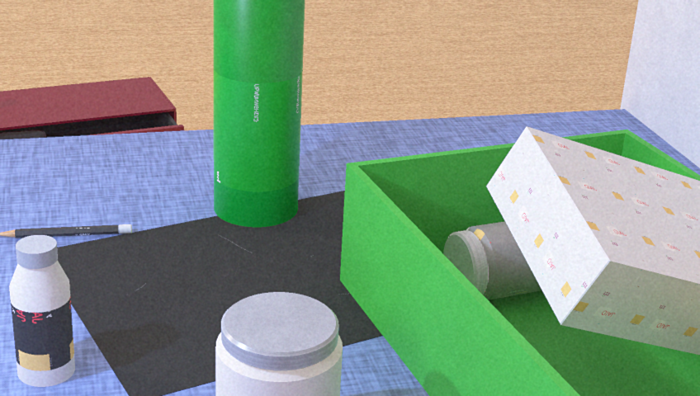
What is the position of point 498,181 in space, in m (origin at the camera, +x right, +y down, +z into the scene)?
(0.121, -0.014, 0.909)

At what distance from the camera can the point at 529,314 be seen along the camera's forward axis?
1.000 metres

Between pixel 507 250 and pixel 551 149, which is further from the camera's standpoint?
pixel 507 250

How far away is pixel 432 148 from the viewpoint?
52.75 inches

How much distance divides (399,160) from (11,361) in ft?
1.224

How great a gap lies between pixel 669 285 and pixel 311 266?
374mm

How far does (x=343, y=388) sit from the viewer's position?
2.921 ft

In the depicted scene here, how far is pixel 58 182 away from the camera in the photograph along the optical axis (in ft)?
3.942

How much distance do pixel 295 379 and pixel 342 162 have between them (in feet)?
1.844

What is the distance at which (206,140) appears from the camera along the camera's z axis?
1325 millimetres

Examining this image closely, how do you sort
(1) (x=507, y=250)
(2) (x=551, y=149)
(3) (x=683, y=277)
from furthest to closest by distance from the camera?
(1) (x=507, y=250), (2) (x=551, y=149), (3) (x=683, y=277)

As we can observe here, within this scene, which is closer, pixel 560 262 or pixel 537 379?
pixel 537 379

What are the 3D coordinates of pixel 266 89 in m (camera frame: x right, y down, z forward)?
(-0.080, -0.104, 1.067)

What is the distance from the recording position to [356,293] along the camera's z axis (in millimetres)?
1009

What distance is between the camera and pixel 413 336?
35.45 inches

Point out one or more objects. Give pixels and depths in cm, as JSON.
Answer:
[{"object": "jar", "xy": [279, 347], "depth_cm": 74.9}]

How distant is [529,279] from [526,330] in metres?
0.048

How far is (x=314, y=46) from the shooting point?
4351 mm
